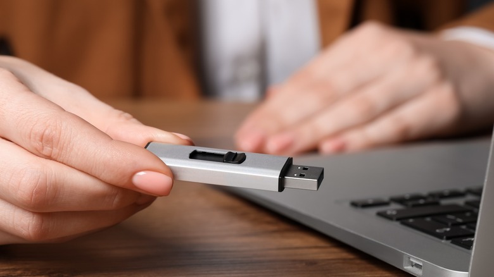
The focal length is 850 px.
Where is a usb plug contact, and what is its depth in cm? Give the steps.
Location: (303, 177)
Opposite edges: (284, 178), (323, 176)
Span in pixels = √((323 − 284)² + (178 − 176)²) = 39 px
Actual span ≈ 1.3 cm
Depth = focal length × actual span ÷ span in pixels = 850 × 1.3 ÷ 39 = 28.3 cm
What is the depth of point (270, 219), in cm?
37.8
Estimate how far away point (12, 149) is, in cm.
30.3
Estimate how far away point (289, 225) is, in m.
0.369
